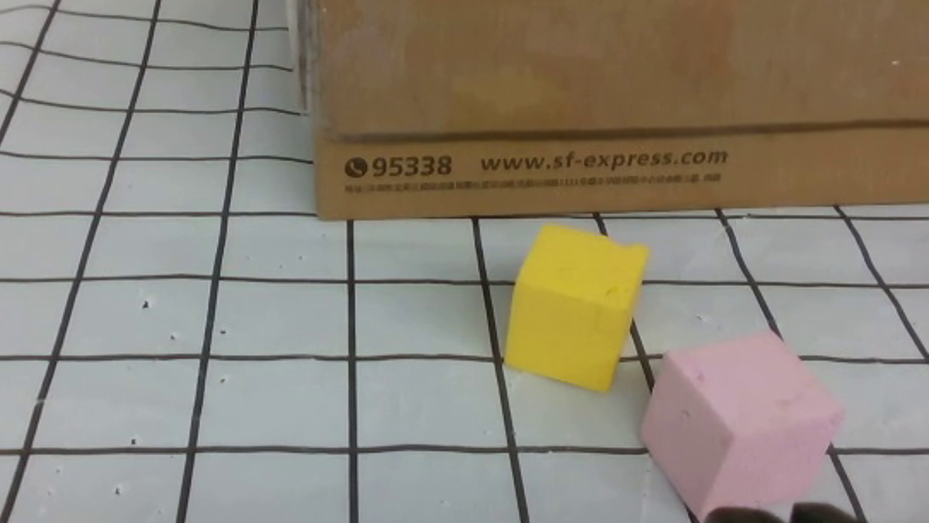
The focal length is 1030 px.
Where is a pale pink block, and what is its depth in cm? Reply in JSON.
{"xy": [742, 426], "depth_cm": 27.8}
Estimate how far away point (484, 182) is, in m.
0.394
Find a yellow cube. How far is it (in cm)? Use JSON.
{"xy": [578, 289], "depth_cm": 32.0}
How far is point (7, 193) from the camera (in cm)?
41.2
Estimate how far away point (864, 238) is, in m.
0.407
